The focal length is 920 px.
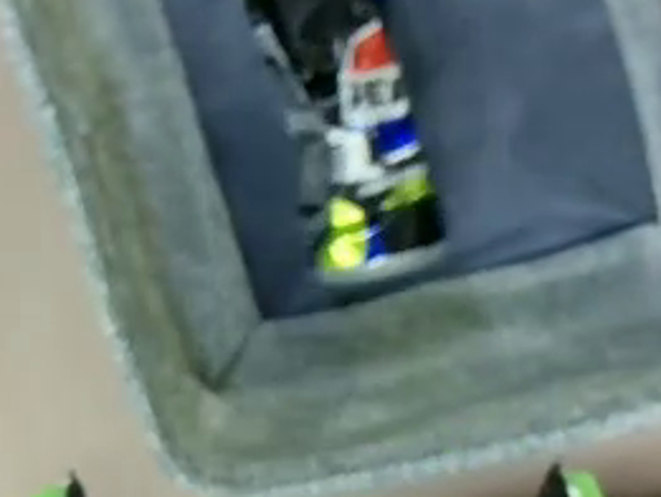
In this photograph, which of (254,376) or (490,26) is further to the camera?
(254,376)

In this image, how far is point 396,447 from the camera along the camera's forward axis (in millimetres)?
302

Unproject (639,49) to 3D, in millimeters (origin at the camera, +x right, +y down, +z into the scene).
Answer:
(116, -74, 329)

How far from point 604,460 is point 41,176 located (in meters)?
0.263

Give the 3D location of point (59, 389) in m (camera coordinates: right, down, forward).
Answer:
(-0.117, 0.061, 0.390)

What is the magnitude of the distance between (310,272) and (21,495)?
176 millimetres

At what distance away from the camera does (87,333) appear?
38.2 centimetres

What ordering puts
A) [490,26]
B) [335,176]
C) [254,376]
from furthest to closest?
1. [254,376]
2. [490,26]
3. [335,176]

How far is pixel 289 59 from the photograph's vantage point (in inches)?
11.80

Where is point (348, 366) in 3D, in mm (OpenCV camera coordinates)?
(7, 46, 362)

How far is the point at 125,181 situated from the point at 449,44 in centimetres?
13.1

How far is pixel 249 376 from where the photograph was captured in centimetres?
36.4

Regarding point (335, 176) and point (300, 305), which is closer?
point (335, 176)

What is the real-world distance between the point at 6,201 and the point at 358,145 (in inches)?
6.29

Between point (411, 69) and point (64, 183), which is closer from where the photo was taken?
point (64, 183)

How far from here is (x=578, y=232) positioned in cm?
34.9

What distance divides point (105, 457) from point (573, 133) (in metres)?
0.241

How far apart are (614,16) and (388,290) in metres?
0.136

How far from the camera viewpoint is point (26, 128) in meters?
0.365

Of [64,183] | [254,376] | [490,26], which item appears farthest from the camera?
[254,376]

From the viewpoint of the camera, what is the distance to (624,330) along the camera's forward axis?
0.340 metres

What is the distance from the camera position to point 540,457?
1.238 ft

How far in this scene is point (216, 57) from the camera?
0.347 meters
